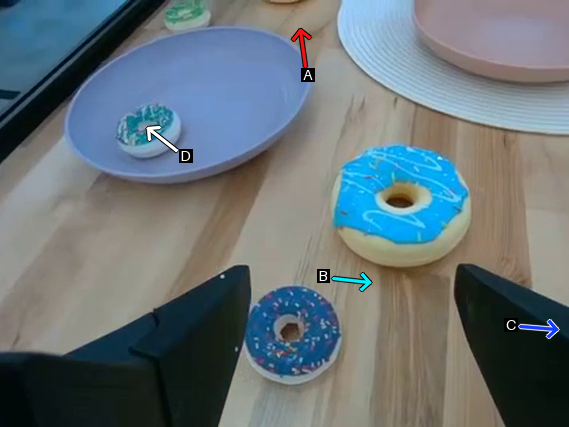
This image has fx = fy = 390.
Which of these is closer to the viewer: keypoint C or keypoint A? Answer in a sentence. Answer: Comparing keypoint C and keypoint A, the smaller distance from the camera belongs to keypoint C.
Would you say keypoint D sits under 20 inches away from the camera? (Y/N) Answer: Y.
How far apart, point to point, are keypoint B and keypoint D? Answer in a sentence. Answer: The segment joining keypoint B and keypoint D has a length of 7.7 inches.
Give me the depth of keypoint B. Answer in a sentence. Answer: Keypoint B sits 8.3 inches from the camera.
